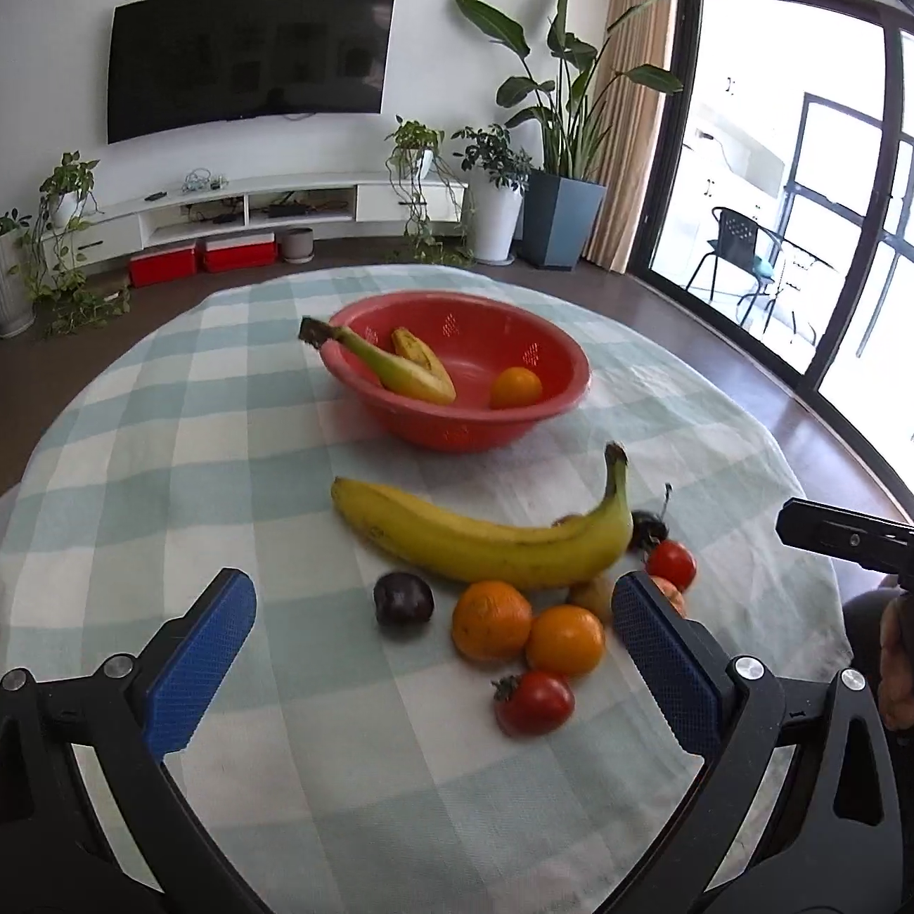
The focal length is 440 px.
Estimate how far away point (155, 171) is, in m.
1.48
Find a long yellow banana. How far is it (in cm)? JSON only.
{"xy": [404, 341], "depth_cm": 37.0}
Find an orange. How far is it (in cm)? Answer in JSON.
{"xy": [490, 614], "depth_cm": 19.2}
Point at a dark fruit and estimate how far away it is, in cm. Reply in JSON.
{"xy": [404, 597], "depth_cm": 20.6}
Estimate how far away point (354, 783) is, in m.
0.15
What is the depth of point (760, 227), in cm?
175.0
